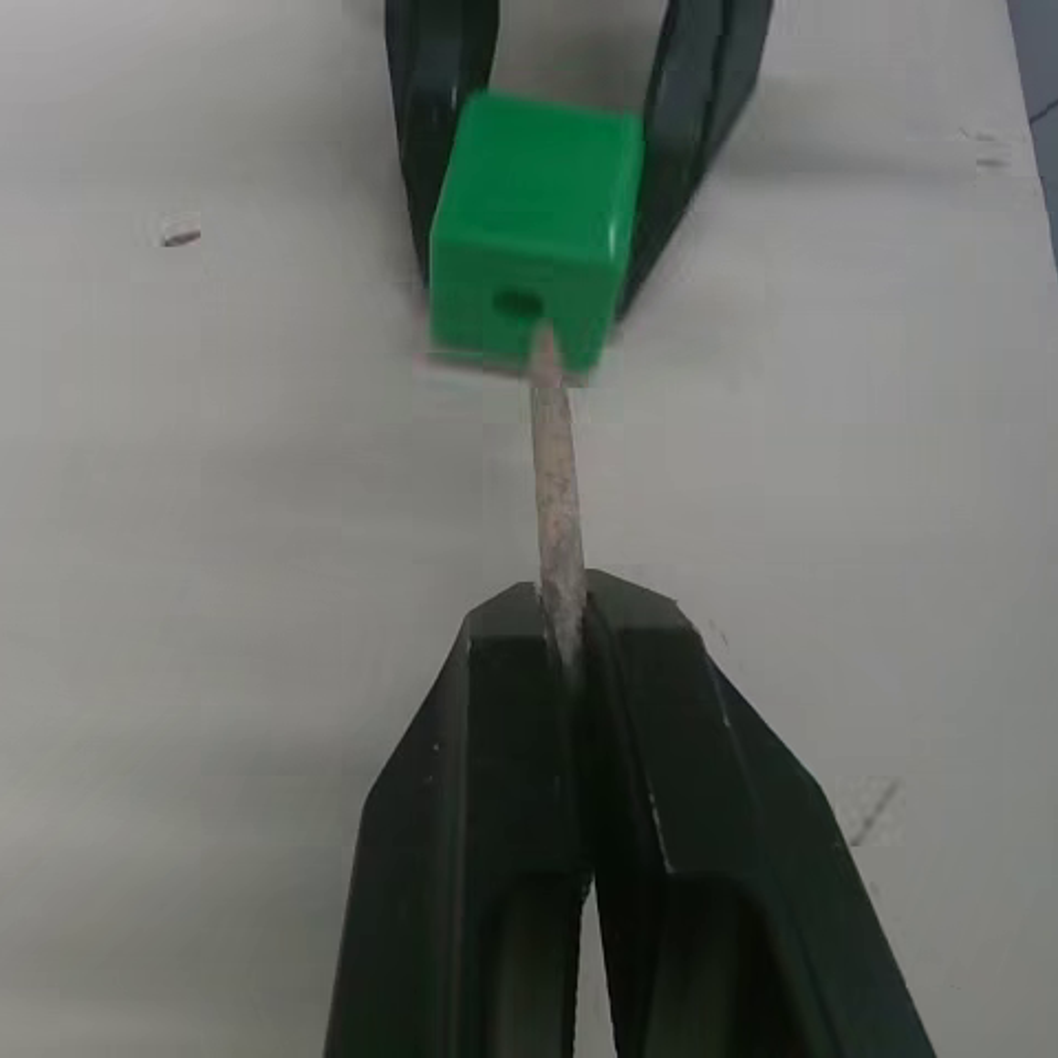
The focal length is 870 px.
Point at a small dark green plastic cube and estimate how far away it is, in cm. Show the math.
Position in the image: (530, 241)
Edges: (436, 220), (629, 251)
Span in pixels = √((629 - 436)² + (251 - 220)²) = 195 px
Physical span ≈ 2.9 cm
Depth = focal length · physical span / span in pixels = 870 · 2.9 / 195 = 12.9 cm
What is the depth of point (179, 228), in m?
0.17
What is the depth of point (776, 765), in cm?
6.6
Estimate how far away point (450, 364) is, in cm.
15.4
